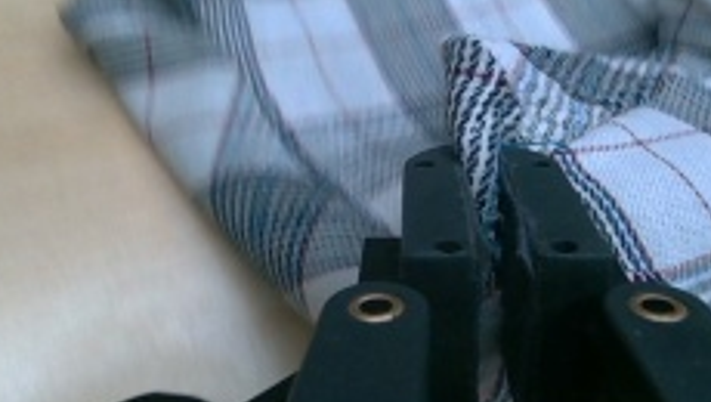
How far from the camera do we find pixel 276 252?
16.9 cm

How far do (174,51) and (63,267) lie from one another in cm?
7.1

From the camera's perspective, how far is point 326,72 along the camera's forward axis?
0.216m

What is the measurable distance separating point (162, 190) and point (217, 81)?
0.117 feet

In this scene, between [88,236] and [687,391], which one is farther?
[88,236]

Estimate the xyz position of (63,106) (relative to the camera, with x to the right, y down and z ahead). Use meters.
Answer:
(-0.089, -0.029, 0.212)

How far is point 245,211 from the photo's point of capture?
0.180 meters

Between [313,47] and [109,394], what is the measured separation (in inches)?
4.68

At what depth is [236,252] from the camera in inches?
7.43

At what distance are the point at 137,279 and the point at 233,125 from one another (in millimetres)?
50

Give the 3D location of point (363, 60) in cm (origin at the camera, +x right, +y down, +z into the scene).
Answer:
(0.3, -4.7, 22.2)

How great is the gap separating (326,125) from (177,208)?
0.049m

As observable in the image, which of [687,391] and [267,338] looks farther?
[267,338]

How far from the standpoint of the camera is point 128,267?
0.602 feet

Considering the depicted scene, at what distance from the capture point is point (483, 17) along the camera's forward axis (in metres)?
0.239

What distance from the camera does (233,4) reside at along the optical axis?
0.719 feet

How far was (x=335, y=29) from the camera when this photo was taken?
227 mm

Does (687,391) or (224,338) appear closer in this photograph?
(687,391)

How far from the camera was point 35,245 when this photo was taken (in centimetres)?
18.5

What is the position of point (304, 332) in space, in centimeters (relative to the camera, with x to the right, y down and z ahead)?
(-1.3, 3.4, 17.7)

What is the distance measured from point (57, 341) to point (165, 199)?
0.047m
